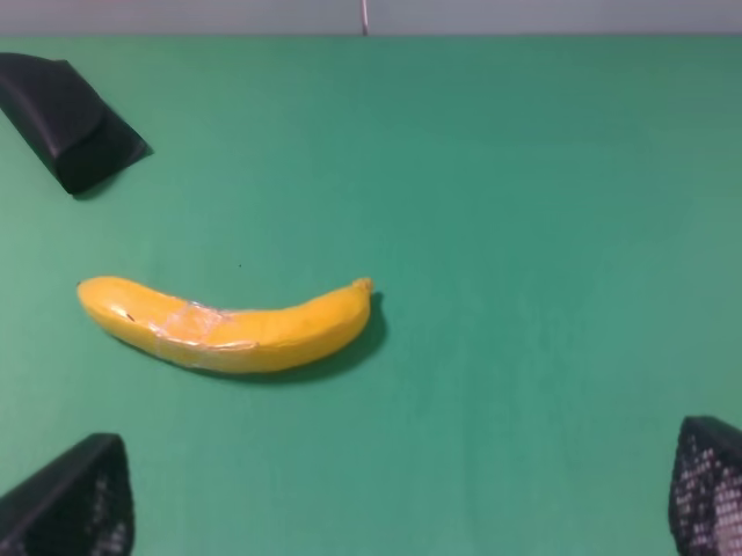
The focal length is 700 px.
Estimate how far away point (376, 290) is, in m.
0.457
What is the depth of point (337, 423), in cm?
39.6
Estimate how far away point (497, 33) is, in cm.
64.0
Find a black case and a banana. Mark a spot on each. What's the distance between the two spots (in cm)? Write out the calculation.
Black case: at (68, 119), depth ≈ 52.3 cm
Banana: at (226, 328), depth ≈ 40.4 cm
Difference across the image ≈ 20.1 cm
Depth difference = 52.3 − 40.4 = 11.9 cm
Straight-line distance = √(difference across the image² + depth difference²) = √(20.1² + 11.9²) = 23.4 cm
